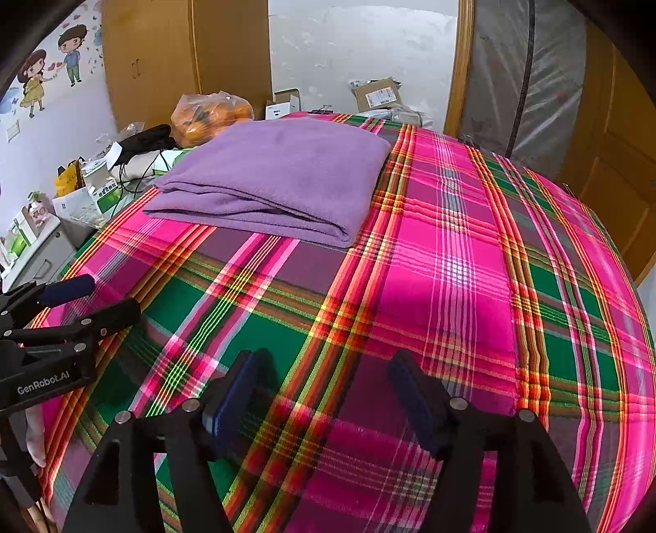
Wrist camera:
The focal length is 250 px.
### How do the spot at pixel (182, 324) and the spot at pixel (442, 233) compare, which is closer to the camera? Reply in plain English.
Pretty sure it's the spot at pixel (182, 324).

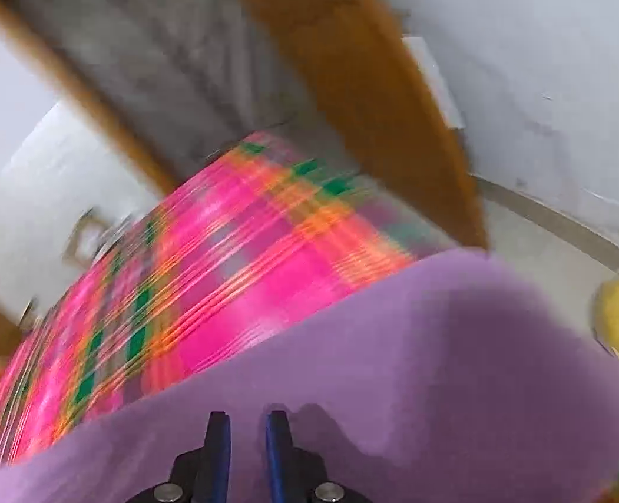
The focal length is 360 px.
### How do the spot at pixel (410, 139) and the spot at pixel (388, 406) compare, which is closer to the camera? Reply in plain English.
Pretty sure it's the spot at pixel (388, 406).

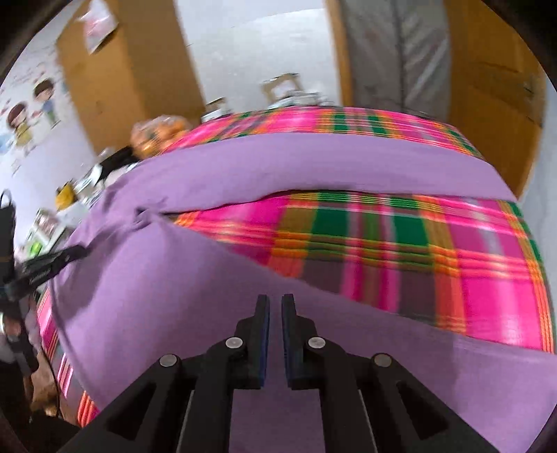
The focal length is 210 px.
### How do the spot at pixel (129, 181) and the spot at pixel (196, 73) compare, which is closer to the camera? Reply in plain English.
Pretty sure it's the spot at pixel (129, 181).

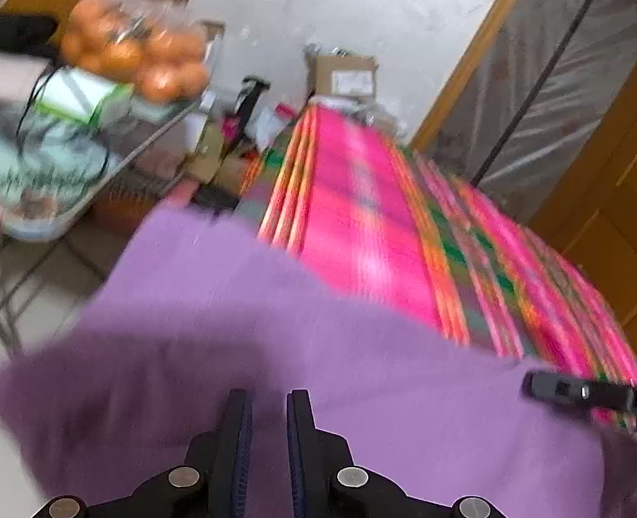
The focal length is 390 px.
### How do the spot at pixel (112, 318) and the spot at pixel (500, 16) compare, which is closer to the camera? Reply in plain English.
Pretty sure it's the spot at pixel (112, 318).

